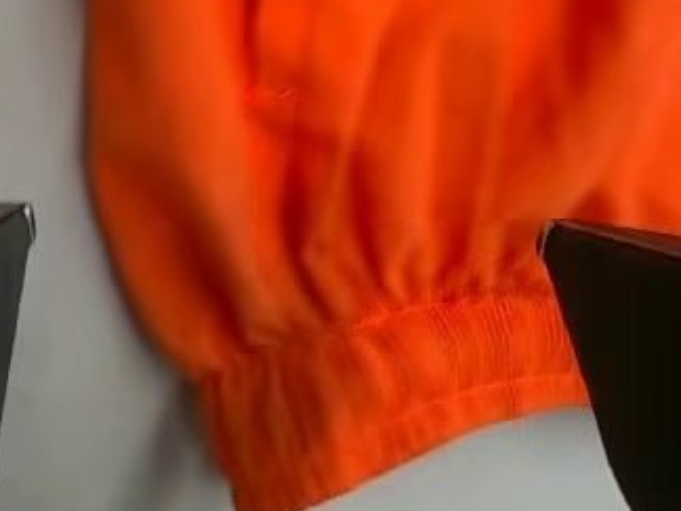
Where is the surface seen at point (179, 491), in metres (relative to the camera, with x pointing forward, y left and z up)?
(0.141, 0.027, -0.040)

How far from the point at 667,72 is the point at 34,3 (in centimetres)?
14.9

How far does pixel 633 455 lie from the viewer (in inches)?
3.50

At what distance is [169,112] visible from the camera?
0.372 feet

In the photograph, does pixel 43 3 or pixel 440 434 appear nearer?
pixel 43 3

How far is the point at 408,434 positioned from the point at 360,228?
0.036m

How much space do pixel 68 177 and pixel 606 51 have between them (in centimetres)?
11.2

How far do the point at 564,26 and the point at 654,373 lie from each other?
102 mm

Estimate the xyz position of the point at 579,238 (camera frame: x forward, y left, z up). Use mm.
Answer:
(98, -27, 2)

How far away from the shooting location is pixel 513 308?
0.547 ft

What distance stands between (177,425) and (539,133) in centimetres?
8.8

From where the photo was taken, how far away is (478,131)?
0.153 m

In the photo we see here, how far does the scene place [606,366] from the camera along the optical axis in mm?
94

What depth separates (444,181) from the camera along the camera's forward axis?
15.1 cm

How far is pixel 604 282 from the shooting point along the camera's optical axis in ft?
0.305

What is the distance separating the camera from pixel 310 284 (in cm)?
13.6

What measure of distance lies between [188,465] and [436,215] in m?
0.062

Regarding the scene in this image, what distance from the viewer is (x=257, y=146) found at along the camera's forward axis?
128 millimetres

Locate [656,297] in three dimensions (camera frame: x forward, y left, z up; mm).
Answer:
(83, -30, -4)
